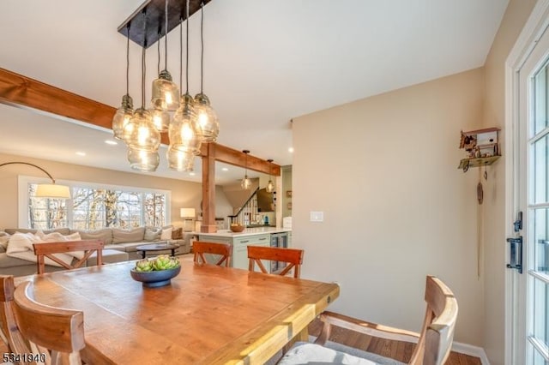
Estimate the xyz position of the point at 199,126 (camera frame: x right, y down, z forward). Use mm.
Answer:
(-489, -366, 1671)

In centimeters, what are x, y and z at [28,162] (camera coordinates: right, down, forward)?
(-530, -44, 553)

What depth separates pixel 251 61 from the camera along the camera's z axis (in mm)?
2010

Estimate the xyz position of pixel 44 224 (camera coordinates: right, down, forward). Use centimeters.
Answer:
(-516, 93, 574)

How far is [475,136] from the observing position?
1778 millimetres

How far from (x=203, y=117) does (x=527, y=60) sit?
1843 millimetres

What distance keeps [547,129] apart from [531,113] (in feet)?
0.90

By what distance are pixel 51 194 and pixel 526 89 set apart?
6221mm

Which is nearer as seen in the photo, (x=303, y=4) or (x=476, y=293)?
(x=303, y=4)

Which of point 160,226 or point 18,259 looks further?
point 160,226

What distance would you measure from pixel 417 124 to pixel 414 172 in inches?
17.7

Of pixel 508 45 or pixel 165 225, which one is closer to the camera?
pixel 508 45

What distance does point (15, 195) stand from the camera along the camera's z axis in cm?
530

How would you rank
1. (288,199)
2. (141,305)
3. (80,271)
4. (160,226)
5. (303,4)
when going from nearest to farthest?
(141,305)
(303,4)
(80,271)
(288,199)
(160,226)

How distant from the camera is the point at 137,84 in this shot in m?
2.39

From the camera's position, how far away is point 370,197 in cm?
261

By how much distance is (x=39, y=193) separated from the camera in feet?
14.8

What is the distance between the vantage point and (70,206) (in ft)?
20.3

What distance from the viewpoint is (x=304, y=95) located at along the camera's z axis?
2625 millimetres

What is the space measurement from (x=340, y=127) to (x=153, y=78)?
1.93m

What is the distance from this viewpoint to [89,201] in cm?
658

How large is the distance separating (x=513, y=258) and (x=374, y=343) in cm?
139

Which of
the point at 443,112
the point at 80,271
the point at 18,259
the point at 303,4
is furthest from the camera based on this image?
the point at 18,259
